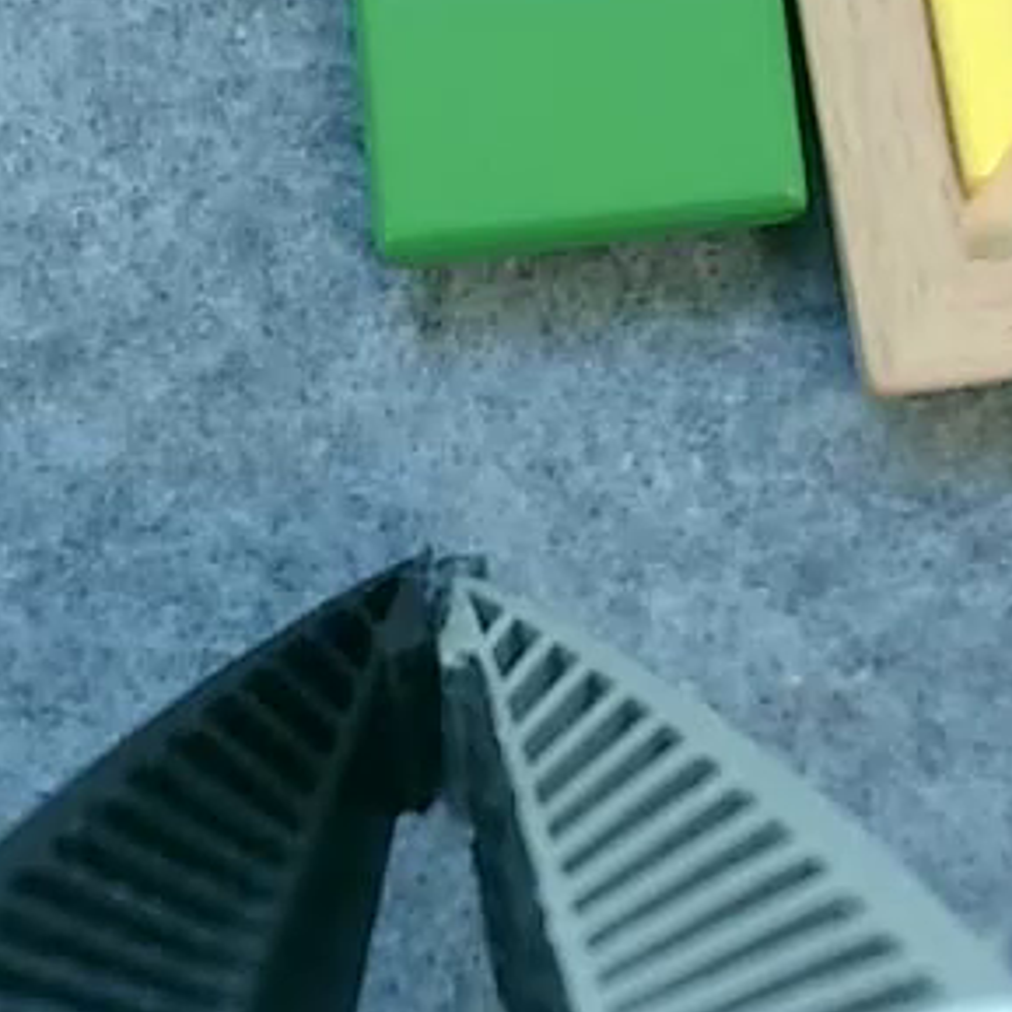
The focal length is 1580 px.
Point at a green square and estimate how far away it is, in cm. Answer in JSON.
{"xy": [576, 29], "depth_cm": 12.3}
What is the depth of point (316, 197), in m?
0.135
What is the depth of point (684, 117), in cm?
12.2
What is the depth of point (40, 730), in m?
0.134
